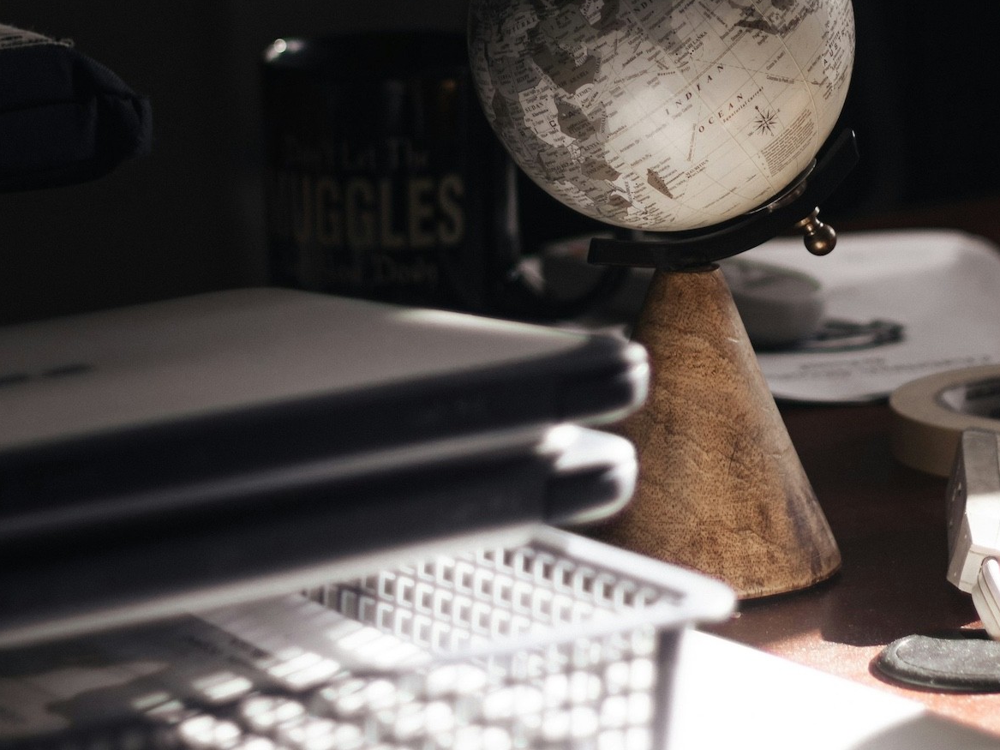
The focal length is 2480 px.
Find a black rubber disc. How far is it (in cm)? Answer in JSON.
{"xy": [961, 664], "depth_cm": 70.0}
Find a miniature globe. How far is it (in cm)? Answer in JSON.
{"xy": [660, 33], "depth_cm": 72.3}
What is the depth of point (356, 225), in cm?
89.5
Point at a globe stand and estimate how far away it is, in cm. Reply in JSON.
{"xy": [721, 410], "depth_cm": 75.9}
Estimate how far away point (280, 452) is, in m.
0.559
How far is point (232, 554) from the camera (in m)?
0.557
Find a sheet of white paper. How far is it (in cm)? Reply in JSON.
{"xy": [928, 315], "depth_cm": 110.0}
